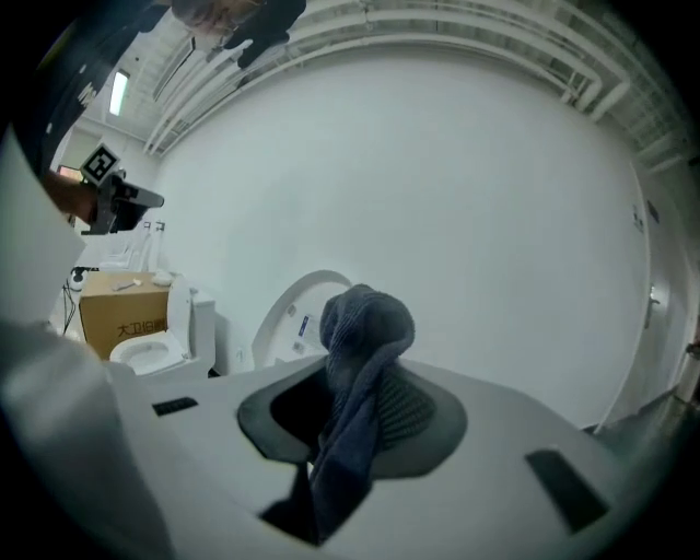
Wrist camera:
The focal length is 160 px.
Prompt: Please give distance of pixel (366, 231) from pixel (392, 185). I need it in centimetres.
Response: About 19.8 cm

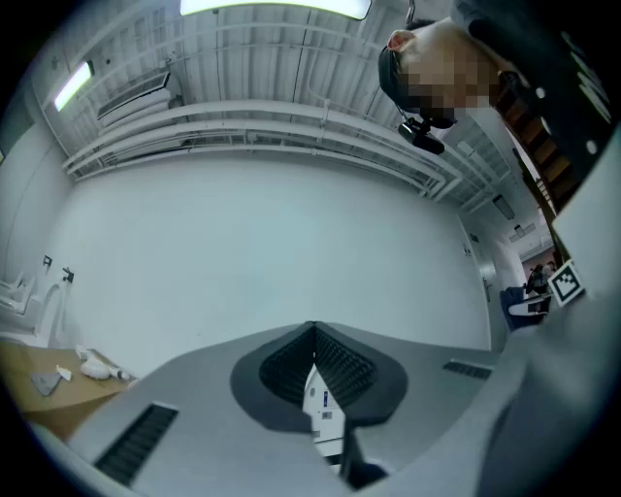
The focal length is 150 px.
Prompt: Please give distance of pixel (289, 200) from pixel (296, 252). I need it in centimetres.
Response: About 42.0 cm

